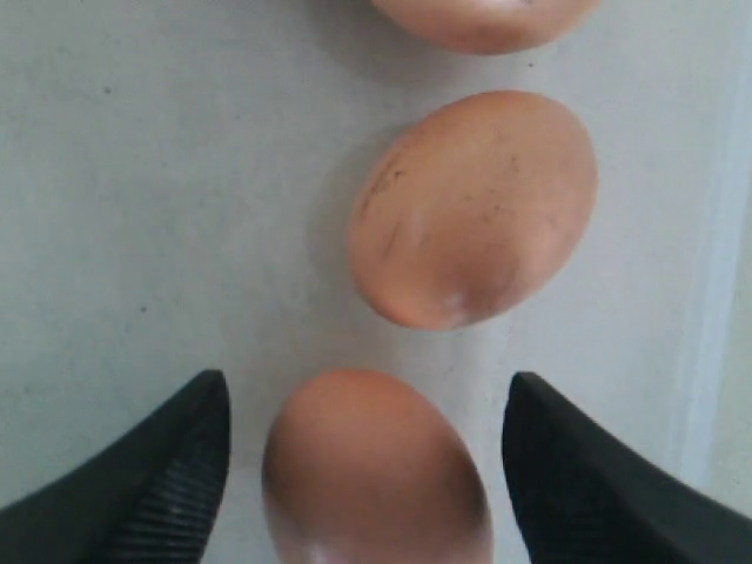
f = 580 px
If this image loads line by line from the bottom up, which of the neighbour egg near (476, 212) or the brown egg near (370, 471) appears on screen first?
the brown egg
Calling sorted(objects, key=lambda o: o.y) on pixel coordinates with y pointing down, which is last, the neighbour egg near (476, 212) or the brown egg near (370, 471)?
the brown egg
